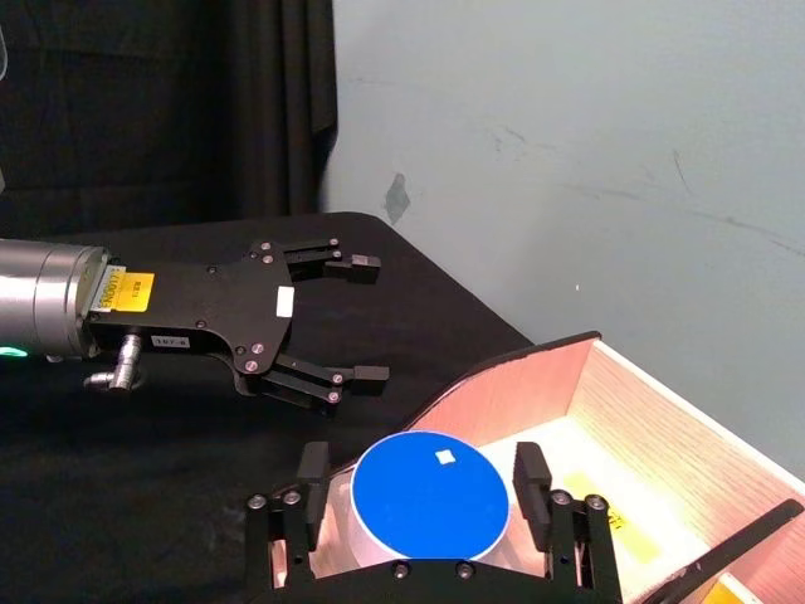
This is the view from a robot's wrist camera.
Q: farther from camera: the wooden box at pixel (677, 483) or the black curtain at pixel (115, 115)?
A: the black curtain
